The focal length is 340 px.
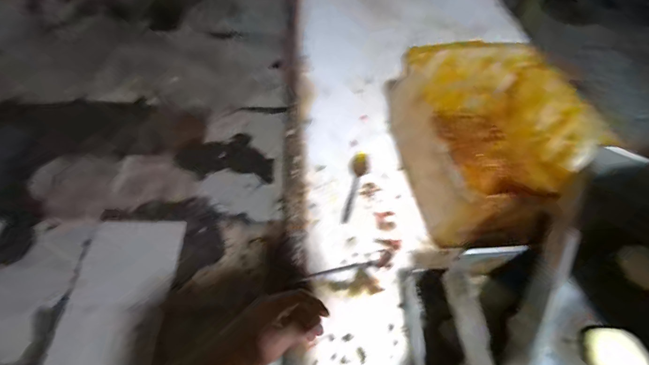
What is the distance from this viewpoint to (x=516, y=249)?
0.386 m

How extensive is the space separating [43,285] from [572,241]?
2083 millimetres

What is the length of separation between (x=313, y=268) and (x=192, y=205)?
53.99 inches

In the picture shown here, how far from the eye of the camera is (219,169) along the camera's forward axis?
6.265 feet

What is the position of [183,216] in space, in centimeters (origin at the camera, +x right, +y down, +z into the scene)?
(-74.0, 17.8, 176.7)

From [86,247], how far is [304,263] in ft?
5.092

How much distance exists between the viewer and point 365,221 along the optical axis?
0.654m

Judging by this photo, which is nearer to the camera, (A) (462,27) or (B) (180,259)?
(A) (462,27)

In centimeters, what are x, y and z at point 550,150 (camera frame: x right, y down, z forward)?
(44.1, -6.3, 66.0)

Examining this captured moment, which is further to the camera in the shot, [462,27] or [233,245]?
[233,245]

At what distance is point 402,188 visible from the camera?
70.7cm

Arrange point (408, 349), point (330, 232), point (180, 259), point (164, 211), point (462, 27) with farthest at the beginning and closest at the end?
1. point (164, 211)
2. point (180, 259)
3. point (462, 27)
4. point (330, 232)
5. point (408, 349)

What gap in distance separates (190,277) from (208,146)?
2.443 feet

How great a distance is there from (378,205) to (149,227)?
58.59 inches

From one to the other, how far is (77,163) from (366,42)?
5.467 feet

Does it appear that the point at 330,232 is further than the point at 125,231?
No

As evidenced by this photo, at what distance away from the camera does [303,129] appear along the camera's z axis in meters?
0.788

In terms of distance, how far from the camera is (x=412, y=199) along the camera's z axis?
689mm

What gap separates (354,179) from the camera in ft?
2.336

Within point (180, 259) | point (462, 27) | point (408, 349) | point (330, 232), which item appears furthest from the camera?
point (180, 259)

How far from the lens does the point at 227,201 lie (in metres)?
1.918

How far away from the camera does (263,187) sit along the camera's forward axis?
1.927 meters

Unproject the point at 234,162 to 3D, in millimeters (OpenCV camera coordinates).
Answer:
(-517, -115, 1944)
